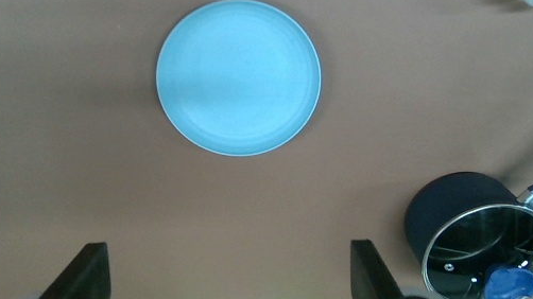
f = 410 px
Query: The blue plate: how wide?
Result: My estimate is 207mm.
